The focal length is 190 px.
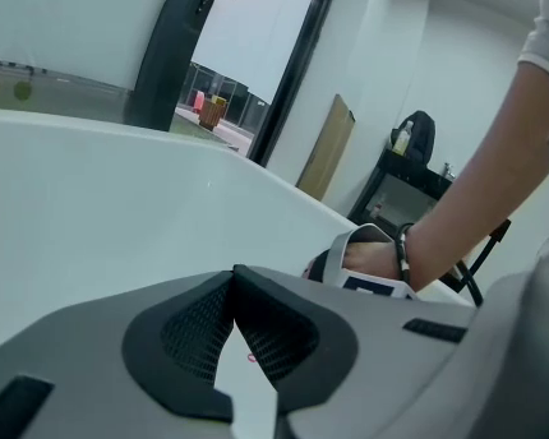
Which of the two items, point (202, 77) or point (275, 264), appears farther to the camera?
point (202, 77)

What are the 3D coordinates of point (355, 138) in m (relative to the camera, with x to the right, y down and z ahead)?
(0.721, -0.661, 1.559)

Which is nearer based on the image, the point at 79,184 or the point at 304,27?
the point at 79,184

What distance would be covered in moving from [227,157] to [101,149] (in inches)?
10.25

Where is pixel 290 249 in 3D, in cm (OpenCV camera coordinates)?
(2.9, 5.4, 36.0)

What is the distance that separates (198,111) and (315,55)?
2.849 feet

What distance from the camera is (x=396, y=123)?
141.6cm

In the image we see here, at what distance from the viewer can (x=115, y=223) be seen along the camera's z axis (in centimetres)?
27.8

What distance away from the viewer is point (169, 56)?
0.49 m

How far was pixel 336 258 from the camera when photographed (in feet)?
0.74

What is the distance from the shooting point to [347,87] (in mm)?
1076

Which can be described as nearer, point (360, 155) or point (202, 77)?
point (202, 77)

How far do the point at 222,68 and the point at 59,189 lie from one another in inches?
34.33

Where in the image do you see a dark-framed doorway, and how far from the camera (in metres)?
(241,19), 0.600 metres

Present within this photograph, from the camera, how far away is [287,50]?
0.92 metres

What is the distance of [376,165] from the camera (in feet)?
4.63

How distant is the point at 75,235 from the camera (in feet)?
0.74

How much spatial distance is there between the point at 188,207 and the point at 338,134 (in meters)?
1.30
